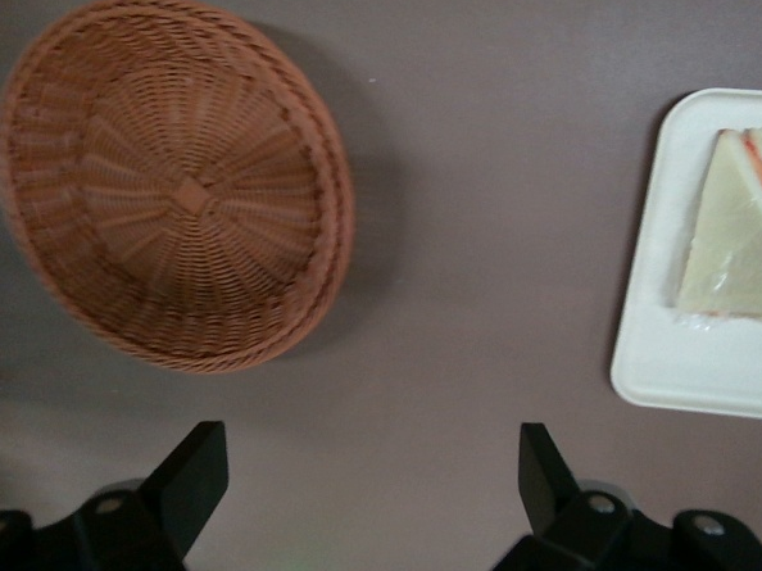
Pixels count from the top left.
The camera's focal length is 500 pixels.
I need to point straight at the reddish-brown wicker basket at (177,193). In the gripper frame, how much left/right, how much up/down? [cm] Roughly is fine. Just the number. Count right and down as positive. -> [-19, -7]
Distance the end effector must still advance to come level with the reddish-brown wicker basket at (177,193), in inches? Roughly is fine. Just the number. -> 11
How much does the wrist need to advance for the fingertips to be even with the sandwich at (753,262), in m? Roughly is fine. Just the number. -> 0.23
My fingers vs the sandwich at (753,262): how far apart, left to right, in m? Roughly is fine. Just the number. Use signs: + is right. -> 0.28
